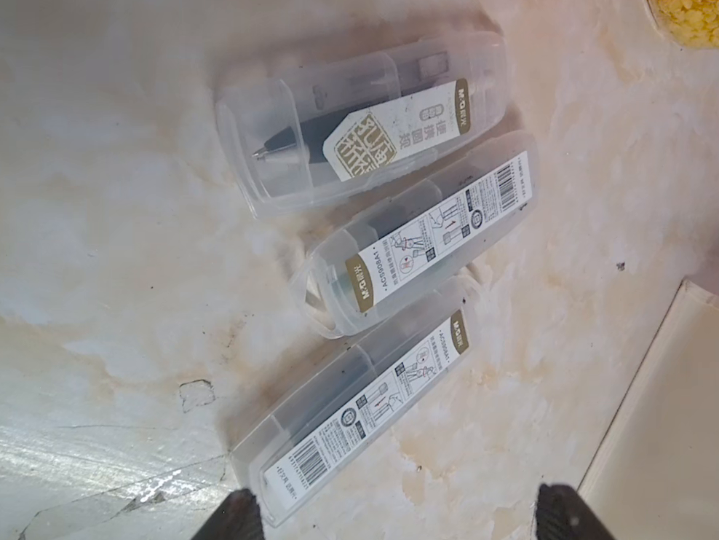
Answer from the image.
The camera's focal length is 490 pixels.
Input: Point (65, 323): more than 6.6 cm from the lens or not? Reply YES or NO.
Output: YES.
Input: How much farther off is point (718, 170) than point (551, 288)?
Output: 9.8 cm.
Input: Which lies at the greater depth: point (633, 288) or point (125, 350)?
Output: Point (633, 288).
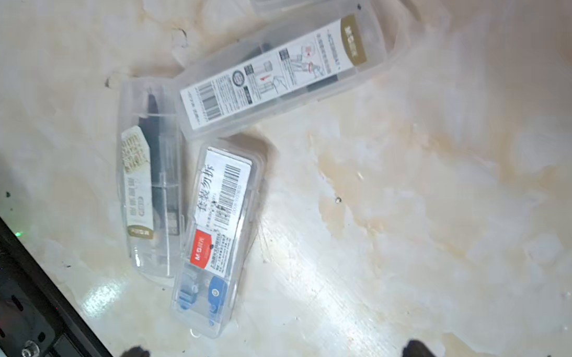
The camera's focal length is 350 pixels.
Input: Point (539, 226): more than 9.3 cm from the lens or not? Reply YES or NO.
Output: YES.
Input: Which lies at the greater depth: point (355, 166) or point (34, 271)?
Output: Point (34, 271).
